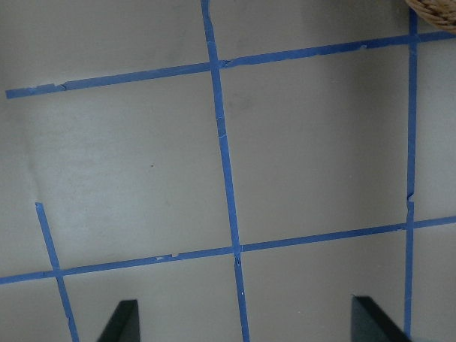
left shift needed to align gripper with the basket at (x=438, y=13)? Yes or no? no
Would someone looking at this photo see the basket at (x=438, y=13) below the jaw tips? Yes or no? no
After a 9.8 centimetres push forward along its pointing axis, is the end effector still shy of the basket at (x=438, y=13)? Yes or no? yes
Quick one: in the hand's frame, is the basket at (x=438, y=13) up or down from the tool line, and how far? 19.9 centimetres up
